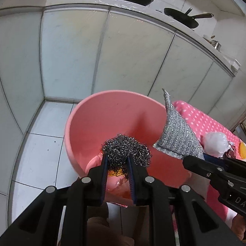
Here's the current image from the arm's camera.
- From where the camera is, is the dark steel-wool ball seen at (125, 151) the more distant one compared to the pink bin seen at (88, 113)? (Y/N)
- N
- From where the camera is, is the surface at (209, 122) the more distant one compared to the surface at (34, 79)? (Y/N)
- N
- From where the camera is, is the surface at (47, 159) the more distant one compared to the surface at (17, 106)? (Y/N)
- Y
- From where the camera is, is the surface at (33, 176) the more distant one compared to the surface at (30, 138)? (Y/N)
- N
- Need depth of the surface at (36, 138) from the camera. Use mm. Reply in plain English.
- The camera is separated from the surface at (36, 138) by 579 millimetres.
